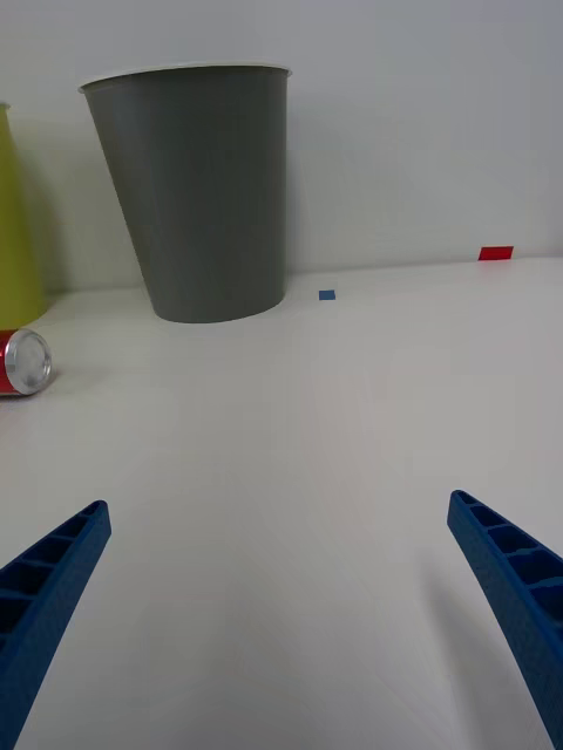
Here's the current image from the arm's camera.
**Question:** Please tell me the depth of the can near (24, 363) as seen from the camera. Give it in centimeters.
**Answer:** Around 35.5 cm.

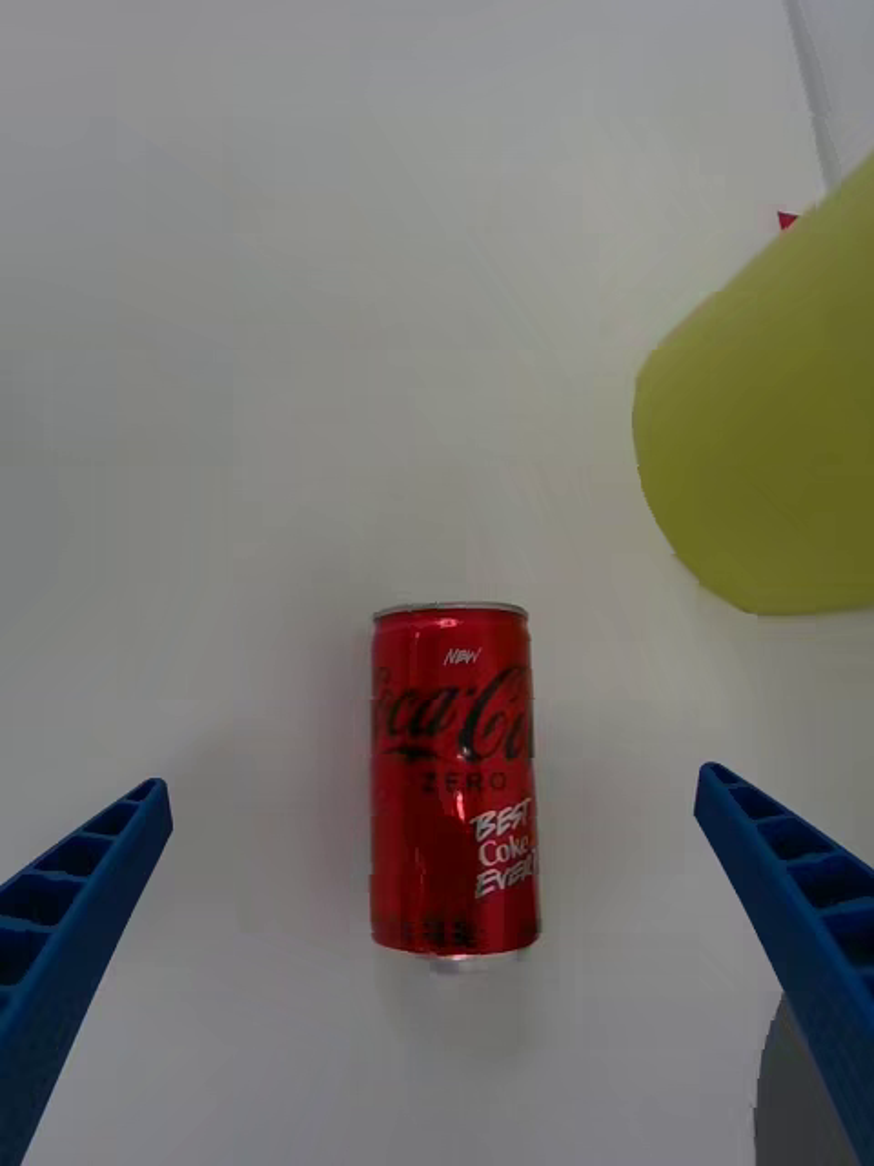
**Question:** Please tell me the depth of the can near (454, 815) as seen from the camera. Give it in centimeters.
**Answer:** Around 20.2 cm.

